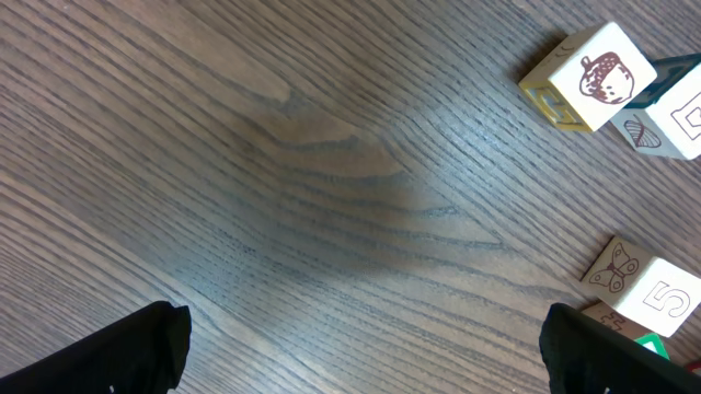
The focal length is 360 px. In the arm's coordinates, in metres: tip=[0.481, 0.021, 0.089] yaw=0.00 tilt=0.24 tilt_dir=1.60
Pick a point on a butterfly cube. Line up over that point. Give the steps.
Butterfly cube: at (646, 288)
Going straight down, the gripper lands at: (352, 224)
Error right in the picture: about 0.133 m
Error up in the picture: about -0.019 m
Picture right, in the arm's axes = (cos(yaw), sin(yaw)) = (cos(0.00), sin(0.00)) = (1.000, 0.000)
Picture up, in the arm's axes = (-sin(yaw), cos(yaw)) = (0.000, 1.000)
Move = error right * picture right + error up * picture up = 0.133 * (1.000, 0.000) + (-0.019) * (0.000, 1.000) = (0.133, -0.019) m
Target = tip + move = (0.481, 0.021) + (0.133, -0.019) = (0.614, 0.002) m
Length of the move = sqrt(0.133^2 + (-0.019)^2) = 0.134 m
Lined up before the move (within 0.02 m)? 0.134 >= 0.02, so no
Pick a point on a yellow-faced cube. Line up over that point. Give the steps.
Yellow-faced cube: at (595, 72)
Going straight down, the gripper lands at: (352, 224)
Error right in the picture: about 0.094 m
Error up in the picture: about 0.073 m
Picture right, in the arm's axes = (cos(yaw), sin(yaw)) = (cos(0.00), sin(0.00)) = (1.000, 0.000)
Picture up, in the arm's axes = (-sin(yaw), cos(yaw)) = (0.000, 1.000)
Move = error right * picture right + error up * picture up = 0.094 * (1.000, 0.000) + 0.073 * (0.000, 1.000) = (0.094, 0.073) m
Target = tip + move = (0.481, 0.021) + (0.094, 0.073) = (0.575, 0.094) m
Length of the move = sqrt(0.094^2 + 0.073^2) = 0.119 m
Lined up before the move (within 0.02 m)? 0.119 >= 0.02, so no
